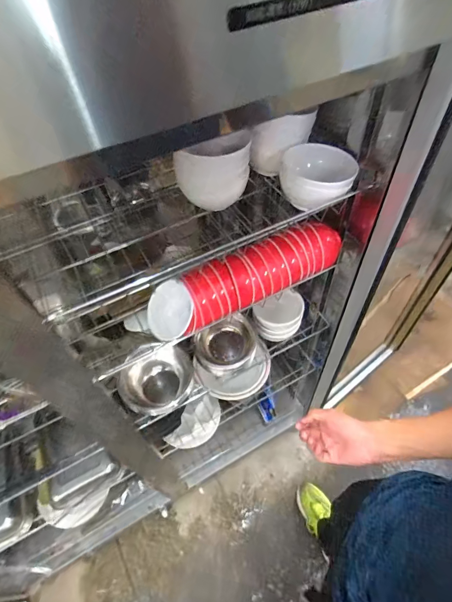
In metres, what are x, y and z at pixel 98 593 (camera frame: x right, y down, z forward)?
(-0.454, 1.040, 1.213)

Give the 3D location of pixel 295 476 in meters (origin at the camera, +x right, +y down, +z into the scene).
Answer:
(0.275, 0.700, 1.359)

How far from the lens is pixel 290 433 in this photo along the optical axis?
1.429 meters

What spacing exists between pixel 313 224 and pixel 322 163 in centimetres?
11.3

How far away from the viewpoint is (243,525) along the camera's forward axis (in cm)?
128.4

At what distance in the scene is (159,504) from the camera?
3.880 ft

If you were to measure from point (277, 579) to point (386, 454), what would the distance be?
99.3 cm

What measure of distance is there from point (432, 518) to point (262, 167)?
0.562m

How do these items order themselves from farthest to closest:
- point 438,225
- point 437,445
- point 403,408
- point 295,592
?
point 438,225 → point 403,408 → point 295,592 → point 437,445

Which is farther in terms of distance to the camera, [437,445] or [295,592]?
[295,592]

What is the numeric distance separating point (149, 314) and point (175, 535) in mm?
1062

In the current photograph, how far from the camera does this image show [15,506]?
861 millimetres

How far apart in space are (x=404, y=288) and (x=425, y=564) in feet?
3.878

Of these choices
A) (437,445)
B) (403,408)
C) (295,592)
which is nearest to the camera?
(437,445)

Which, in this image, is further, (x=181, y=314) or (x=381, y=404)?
(x=381, y=404)

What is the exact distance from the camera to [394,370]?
5.082 ft

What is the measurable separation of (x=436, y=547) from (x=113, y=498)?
3.642 ft

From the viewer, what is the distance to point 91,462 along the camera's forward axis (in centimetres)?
91.8

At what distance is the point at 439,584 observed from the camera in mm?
285

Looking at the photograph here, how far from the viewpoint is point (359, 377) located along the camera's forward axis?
57.69 inches

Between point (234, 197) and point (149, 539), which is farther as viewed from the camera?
point (149, 539)

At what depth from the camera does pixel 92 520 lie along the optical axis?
1.134m

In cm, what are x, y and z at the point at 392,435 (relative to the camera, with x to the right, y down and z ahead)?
(25.0, 20.2, 51.4)
